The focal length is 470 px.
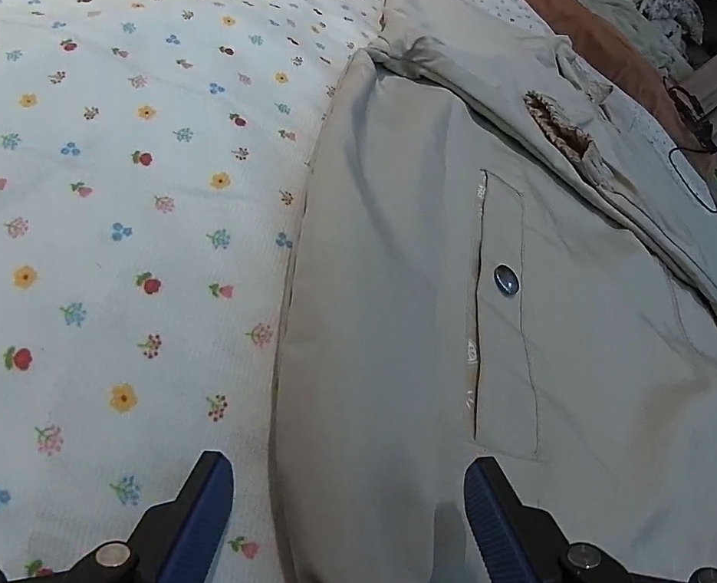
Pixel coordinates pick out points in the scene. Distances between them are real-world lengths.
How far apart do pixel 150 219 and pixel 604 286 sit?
26.1 cm

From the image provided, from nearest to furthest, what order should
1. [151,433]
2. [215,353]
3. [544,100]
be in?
[151,433] < [215,353] < [544,100]

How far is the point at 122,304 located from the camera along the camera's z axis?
0.119 metres

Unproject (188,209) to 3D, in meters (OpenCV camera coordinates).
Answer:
(-0.055, -0.028, 0.146)

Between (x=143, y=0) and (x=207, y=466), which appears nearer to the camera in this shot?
(x=207, y=466)

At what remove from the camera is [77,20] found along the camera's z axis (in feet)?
0.534

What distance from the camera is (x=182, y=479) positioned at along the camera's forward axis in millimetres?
104

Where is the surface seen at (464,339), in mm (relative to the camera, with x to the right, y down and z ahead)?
(39, 17, 173)

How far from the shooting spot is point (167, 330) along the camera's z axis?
12.2cm

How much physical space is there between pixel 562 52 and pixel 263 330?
628 mm

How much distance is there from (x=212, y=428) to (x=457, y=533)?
7.4 cm

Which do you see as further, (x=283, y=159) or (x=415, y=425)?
(x=283, y=159)

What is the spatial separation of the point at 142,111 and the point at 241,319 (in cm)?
9.2

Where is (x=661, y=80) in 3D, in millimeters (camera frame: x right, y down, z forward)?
(649, -475, 796)

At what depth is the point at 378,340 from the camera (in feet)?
0.470

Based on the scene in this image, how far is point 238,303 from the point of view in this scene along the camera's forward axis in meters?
0.139

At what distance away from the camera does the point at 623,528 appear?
0.164 metres

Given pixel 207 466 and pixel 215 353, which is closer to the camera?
pixel 207 466

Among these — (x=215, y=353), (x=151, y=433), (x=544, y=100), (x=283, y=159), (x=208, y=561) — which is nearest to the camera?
(x=208, y=561)

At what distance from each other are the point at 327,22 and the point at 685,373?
338mm

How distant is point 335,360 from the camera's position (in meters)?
0.129

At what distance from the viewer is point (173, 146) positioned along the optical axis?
0.509 ft

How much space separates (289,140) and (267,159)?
0.063 ft
